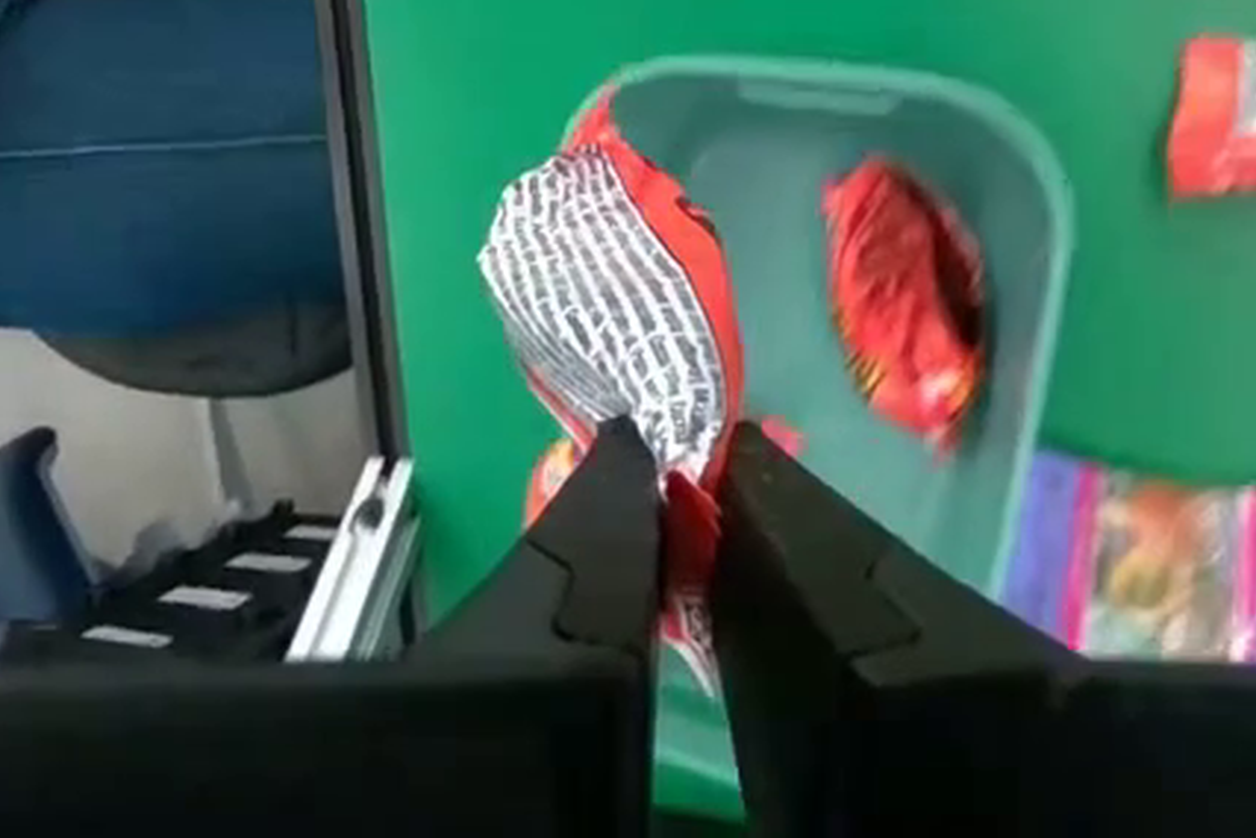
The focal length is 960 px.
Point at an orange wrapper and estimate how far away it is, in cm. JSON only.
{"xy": [907, 263], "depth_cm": 21.6}
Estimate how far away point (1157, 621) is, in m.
0.219
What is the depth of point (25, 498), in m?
0.851
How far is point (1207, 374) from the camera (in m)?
0.219
